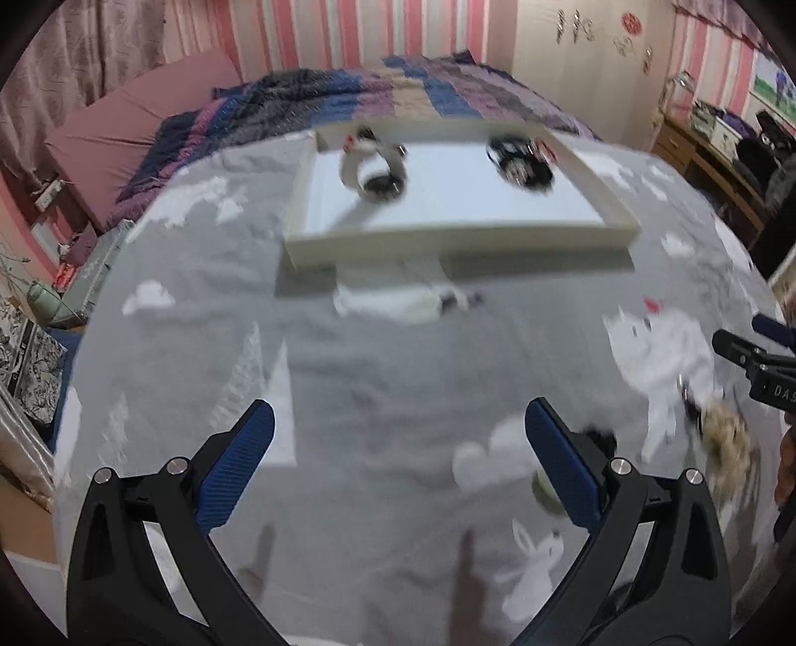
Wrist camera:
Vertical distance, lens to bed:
17.3 centimetres
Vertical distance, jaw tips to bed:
4.5 centimetres
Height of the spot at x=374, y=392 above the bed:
0.0 centimetres
